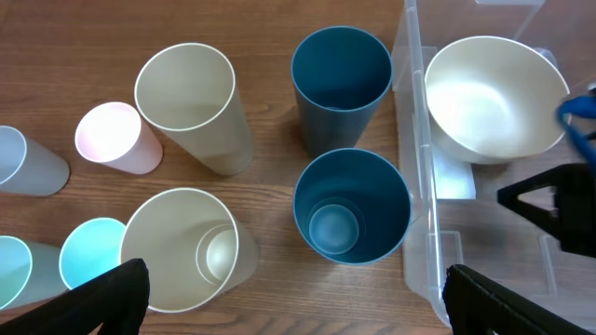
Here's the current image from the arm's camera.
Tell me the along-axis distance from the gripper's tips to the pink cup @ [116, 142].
27.0 centimeters
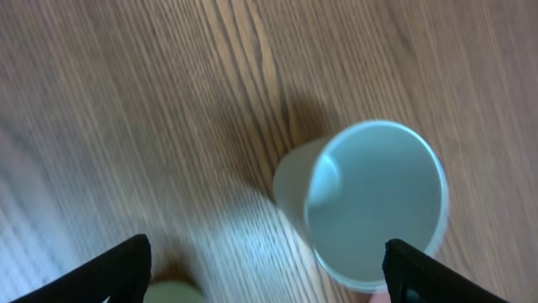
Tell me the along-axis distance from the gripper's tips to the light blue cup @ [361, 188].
8.4 centimeters
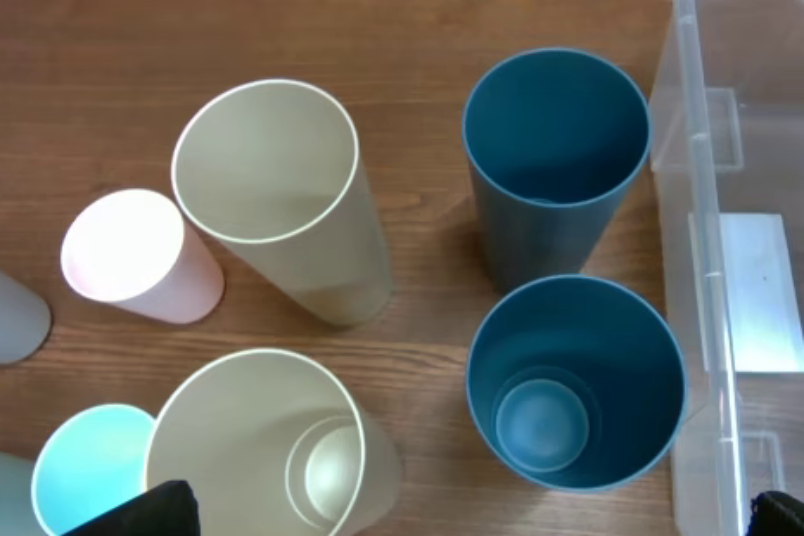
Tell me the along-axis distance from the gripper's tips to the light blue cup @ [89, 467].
18.8 centimeters
